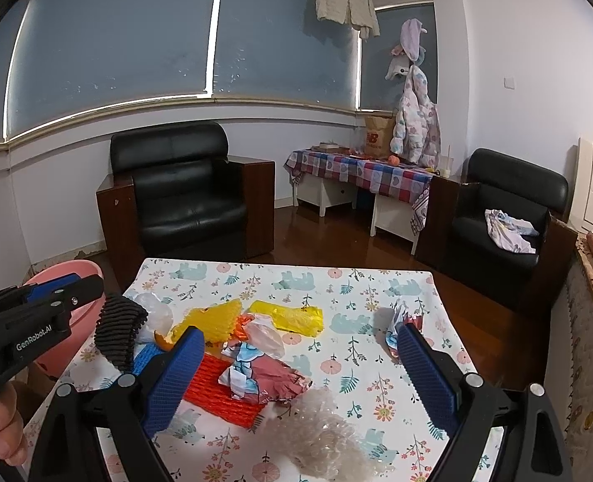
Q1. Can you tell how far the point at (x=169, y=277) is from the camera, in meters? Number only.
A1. 0.395

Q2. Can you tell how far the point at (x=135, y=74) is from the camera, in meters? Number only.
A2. 1.188

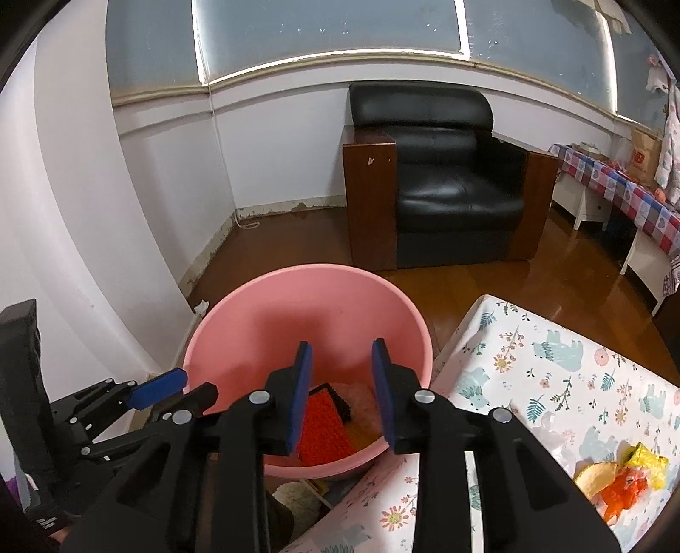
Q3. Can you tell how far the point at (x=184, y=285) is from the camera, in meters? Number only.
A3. 1.129

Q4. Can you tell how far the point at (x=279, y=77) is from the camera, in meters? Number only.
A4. 1.130

